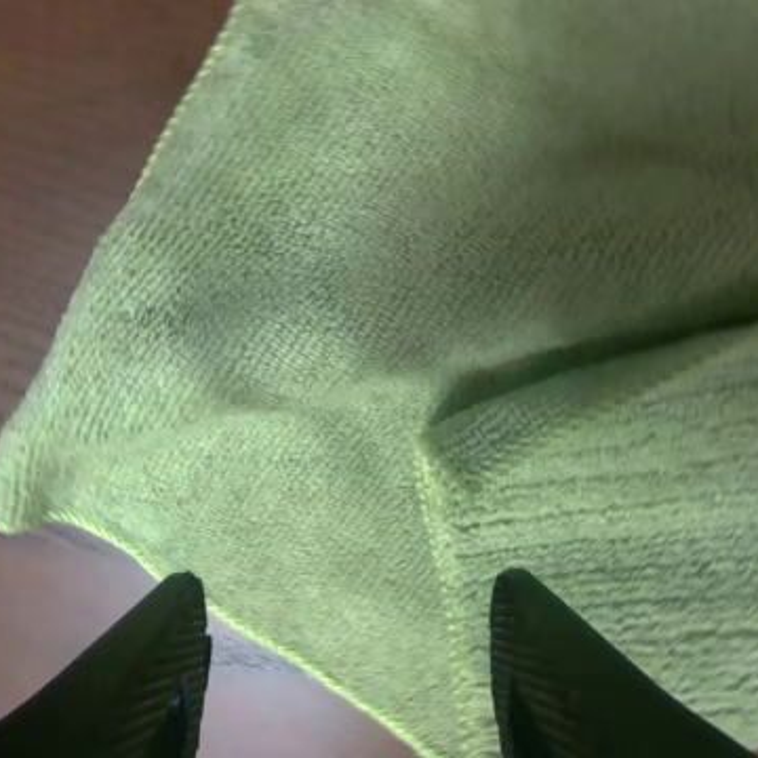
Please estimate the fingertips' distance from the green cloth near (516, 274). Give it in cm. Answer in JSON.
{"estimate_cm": 8.6}

